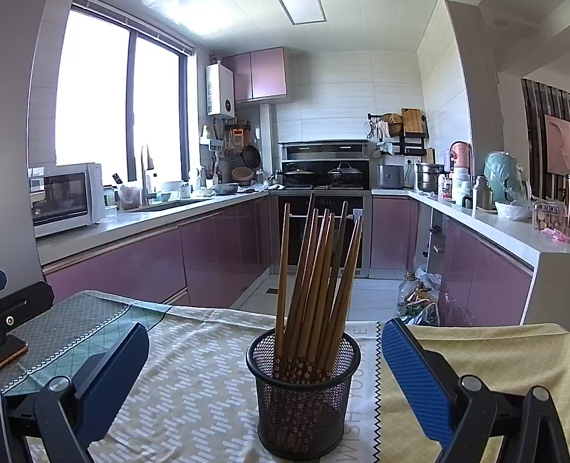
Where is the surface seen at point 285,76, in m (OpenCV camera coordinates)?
(0.033, -1.536, 2.568)

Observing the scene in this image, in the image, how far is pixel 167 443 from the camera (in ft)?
0.650

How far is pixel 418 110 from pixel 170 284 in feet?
9.054

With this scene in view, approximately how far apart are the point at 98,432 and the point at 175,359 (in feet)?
1.023

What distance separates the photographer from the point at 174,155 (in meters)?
2.338

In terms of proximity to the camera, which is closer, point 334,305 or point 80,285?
point 334,305

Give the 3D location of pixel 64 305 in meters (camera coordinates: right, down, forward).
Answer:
(-0.449, 0.147, 0.448)

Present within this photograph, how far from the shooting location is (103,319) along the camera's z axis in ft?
1.375

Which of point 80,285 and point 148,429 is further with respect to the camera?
point 80,285

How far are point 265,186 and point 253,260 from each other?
722mm

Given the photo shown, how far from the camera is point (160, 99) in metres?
2.064

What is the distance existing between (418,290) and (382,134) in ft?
5.703

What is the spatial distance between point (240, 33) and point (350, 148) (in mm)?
1532

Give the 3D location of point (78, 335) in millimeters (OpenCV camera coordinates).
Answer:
(-337, 168, 360)

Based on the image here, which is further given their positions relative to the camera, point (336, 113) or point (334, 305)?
point (336, 113)

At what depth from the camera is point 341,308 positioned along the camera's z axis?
23.8 cm

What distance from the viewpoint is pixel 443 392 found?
0.215 ft

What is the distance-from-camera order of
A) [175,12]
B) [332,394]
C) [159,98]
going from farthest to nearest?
[159,98], [175,12], [332,394]

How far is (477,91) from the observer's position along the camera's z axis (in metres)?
1.377

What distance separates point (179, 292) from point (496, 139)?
6.763 ft

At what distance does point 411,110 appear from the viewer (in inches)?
100.19

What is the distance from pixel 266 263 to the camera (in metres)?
2.617

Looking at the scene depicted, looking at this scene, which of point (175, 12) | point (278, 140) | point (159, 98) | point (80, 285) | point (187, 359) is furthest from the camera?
point (278, 140)
